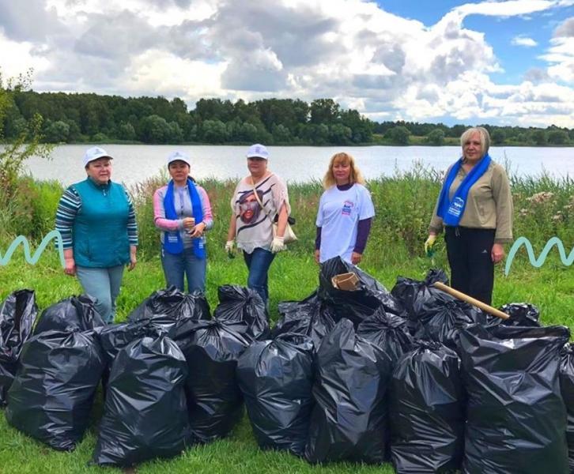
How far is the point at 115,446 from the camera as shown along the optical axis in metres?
2.88

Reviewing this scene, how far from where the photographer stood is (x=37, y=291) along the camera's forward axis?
5.82 meters

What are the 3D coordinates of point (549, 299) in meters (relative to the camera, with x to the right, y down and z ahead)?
(2.55, 0.60, 5.67)

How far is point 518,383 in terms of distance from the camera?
2584 millimetres

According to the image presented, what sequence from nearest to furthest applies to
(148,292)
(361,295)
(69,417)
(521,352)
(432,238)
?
(521,352) → (69,417) → (361,295) → (432,238) → (148,292)

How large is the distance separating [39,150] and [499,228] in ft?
26.6

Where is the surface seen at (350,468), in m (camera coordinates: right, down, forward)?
(0.31, 1.13, 2.84)

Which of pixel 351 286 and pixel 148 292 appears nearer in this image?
pixel 351 286

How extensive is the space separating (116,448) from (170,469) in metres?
0.29

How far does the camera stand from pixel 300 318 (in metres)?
3.86

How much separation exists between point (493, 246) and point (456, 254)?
30 cm

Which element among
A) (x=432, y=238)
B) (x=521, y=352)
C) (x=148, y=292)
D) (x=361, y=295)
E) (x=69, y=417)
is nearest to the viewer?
(x=521, y=352)

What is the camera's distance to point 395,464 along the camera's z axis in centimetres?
285

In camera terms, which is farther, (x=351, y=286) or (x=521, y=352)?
(x=351, y=286)

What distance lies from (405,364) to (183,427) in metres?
1.19

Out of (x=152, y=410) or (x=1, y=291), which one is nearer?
(x=152, y=410)

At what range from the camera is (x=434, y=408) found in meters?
2.77

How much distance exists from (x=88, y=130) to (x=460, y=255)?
1645 centimetres

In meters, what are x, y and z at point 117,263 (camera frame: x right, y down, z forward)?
(-1.19, 0.19, 4.10)

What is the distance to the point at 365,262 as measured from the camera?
23.9 ft

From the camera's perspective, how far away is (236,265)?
6926mm

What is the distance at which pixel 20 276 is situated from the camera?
6.50 meters

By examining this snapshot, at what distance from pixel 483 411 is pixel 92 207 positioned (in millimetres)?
2698
